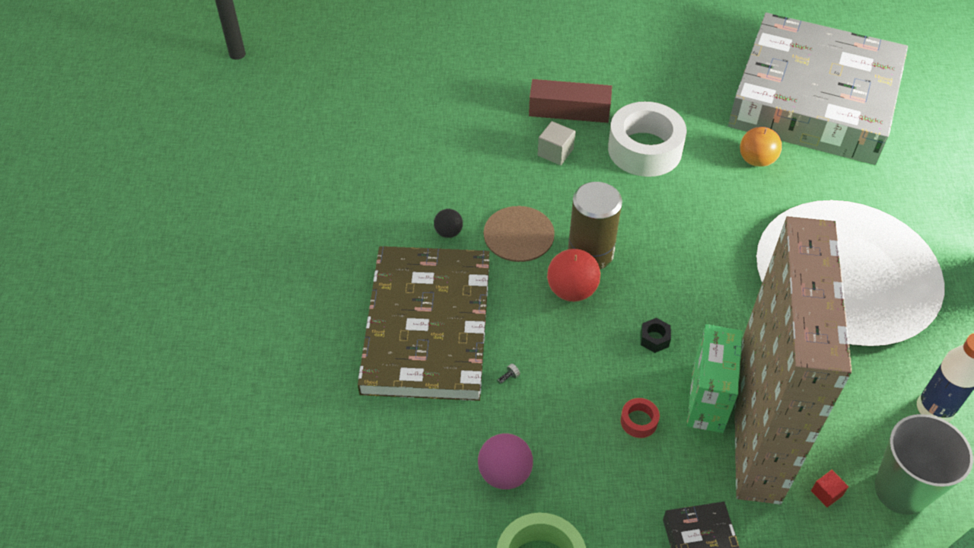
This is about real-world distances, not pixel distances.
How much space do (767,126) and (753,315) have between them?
463mm

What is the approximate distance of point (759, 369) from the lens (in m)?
1.170

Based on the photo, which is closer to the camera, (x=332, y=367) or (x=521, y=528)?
(x=521, y=528)

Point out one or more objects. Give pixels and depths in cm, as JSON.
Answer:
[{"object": "book", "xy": [426, 324], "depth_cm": 135.3}, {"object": "ball", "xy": [505, 461], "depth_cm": 118.8}]

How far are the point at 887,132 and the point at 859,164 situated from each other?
6.8 cm

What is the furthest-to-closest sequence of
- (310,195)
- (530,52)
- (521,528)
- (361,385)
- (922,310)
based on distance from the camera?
(530,52), (310,195), (922,310), (361,385), (521,528)

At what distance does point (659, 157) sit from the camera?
152.2 centimetres

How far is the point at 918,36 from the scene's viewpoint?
5.756ft

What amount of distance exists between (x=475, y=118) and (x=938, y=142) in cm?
73.4

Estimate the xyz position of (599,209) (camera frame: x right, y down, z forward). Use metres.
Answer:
(0.151, -0.086, 1.350)

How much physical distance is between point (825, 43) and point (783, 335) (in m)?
0.772

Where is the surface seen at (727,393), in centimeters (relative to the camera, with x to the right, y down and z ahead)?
(28.8, 14.2, 120.9)

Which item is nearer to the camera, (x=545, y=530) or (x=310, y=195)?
(x=545, y=530)

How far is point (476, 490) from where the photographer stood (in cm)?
123.4

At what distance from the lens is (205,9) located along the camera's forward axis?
5.906 ft

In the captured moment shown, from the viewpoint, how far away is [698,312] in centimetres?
139.7

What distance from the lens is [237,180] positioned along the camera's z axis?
1.548m

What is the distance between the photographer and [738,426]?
1.262 metres
